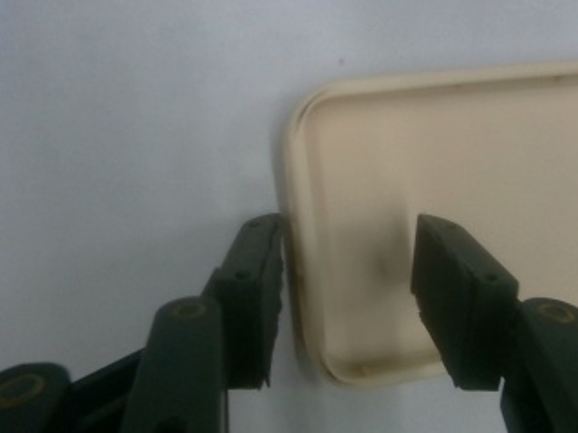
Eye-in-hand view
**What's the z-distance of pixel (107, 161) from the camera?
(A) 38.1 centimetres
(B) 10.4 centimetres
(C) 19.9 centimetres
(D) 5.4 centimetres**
B

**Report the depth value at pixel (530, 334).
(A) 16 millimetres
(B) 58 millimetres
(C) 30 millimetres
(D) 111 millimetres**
B

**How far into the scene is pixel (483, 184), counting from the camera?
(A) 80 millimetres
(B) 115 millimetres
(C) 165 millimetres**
B

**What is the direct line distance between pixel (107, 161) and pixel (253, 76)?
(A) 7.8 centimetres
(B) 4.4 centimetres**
B

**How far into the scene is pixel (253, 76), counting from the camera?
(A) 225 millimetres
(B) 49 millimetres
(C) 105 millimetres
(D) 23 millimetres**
C

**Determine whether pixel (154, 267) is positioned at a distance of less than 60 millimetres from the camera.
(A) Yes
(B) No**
B

